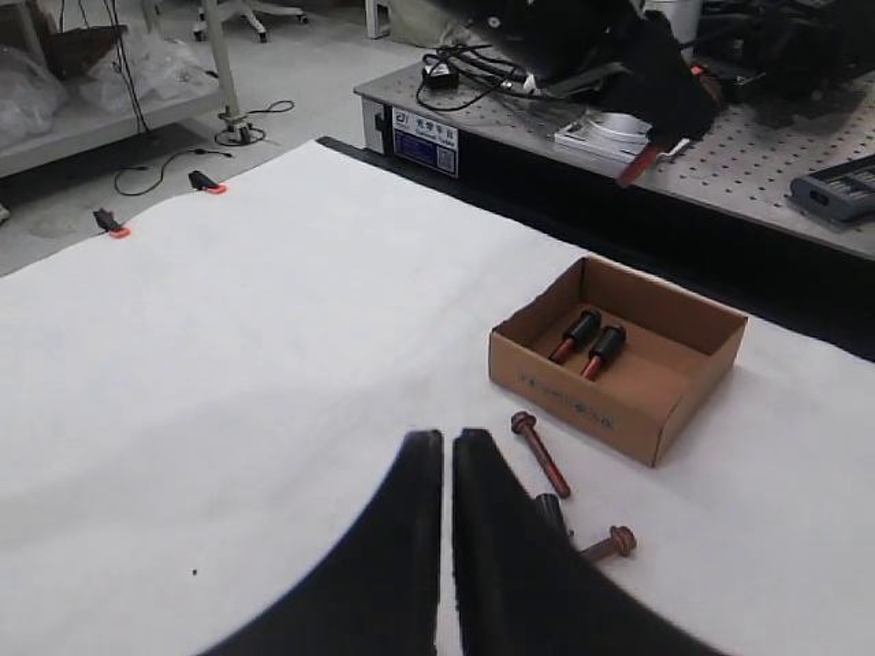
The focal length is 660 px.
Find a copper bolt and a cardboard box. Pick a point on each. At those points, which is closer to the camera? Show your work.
Copper bolt: at (521, 422), depth ~ 49.9 cm
Cardboard box: at (681, 335), depth ~ 56.9 cm
Compare the depths: 49.9 < 56.9
Closer to the camera: copper bolt
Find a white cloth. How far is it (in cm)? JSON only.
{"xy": [220, 372], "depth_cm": 56.9}
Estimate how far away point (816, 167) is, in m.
0.70
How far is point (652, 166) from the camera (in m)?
0.72
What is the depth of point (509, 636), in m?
0.06
